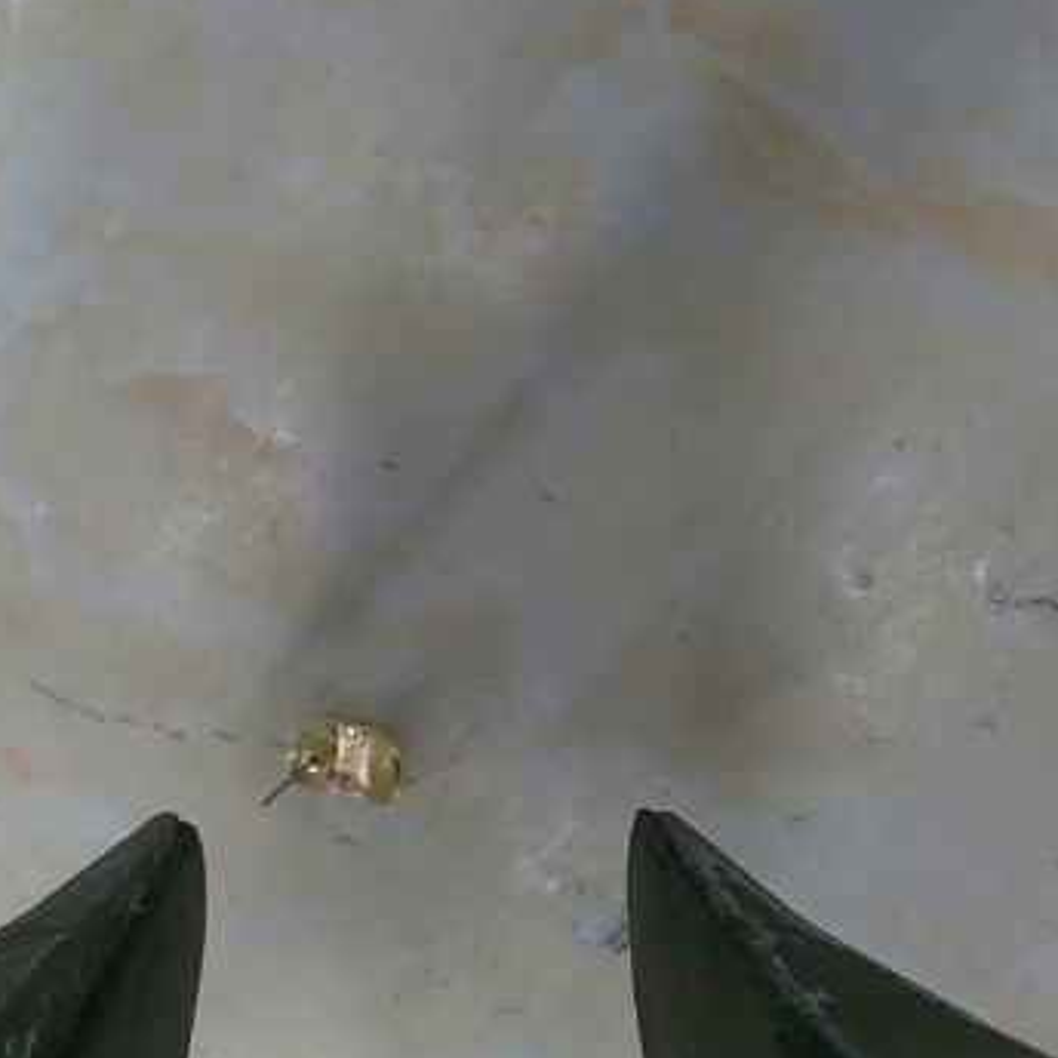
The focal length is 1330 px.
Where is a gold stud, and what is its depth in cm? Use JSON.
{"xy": [342, 761], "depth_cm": 16.3}
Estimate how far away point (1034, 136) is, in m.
0.132
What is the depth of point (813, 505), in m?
0.148
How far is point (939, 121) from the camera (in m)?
0.132
